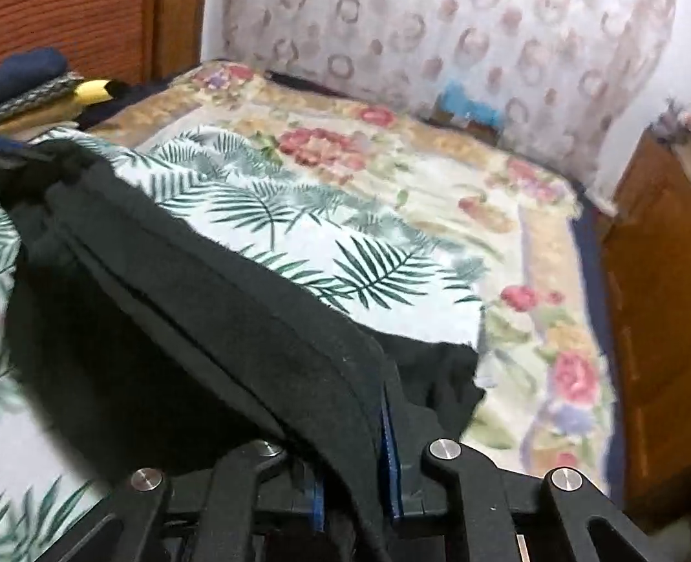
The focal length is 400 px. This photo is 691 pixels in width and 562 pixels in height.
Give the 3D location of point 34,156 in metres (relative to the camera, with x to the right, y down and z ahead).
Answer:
(-0.155, -0.059, 0.146)

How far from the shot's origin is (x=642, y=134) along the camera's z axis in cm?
149.1

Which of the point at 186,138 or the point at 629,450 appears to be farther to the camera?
the point at 629,450

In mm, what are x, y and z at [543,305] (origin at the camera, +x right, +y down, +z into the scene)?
(392, 51, 722)

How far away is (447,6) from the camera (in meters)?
1.503

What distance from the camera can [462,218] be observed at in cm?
90.4

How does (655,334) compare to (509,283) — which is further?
(655,334)

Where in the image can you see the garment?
[209, 291]

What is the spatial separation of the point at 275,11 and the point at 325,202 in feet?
5.340

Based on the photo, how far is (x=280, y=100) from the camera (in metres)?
1.232

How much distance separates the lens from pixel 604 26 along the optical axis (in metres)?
1.237

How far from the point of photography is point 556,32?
53.87 inches

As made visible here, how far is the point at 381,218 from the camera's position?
2.451 feet

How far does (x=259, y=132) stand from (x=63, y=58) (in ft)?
2.264

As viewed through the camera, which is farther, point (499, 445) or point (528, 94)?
point (528, 94)

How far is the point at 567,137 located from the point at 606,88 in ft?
1.084

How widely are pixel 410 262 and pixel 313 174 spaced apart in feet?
2.098

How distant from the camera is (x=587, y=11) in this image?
48.65 inches
